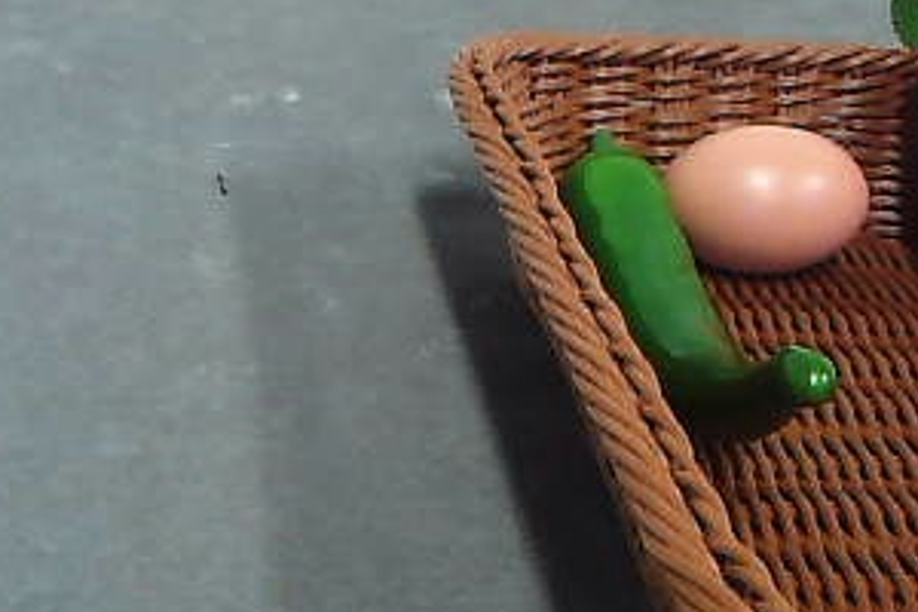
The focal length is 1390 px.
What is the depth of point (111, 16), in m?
0.621
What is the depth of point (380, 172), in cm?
50.4
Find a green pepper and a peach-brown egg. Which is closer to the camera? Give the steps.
Green pepper: at (720, 387), depth ≈ 32.1 cm
Peach-brown egg: at (766, 200), depth ≈ 40.1 cm
Compare the depths: 32.1 < 40.1
Closer to the camera: green pepper
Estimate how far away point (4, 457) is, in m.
0.352
